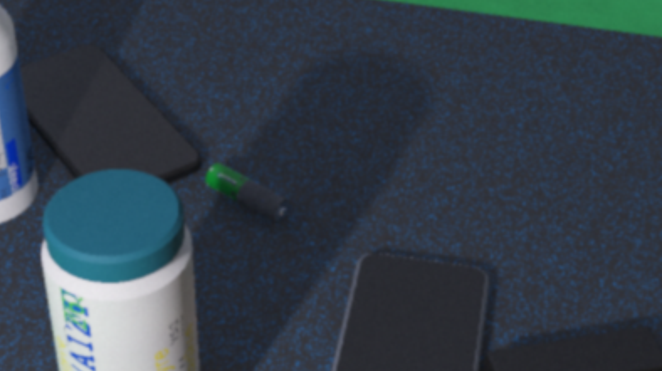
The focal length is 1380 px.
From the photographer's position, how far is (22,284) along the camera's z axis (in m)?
0.72

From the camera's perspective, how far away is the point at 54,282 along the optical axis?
1.805 ft

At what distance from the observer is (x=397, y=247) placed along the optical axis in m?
0.74

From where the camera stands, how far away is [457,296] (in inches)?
27.76

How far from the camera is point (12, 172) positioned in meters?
0.74

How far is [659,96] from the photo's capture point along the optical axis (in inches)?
33.56

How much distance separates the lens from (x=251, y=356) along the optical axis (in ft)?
2.24
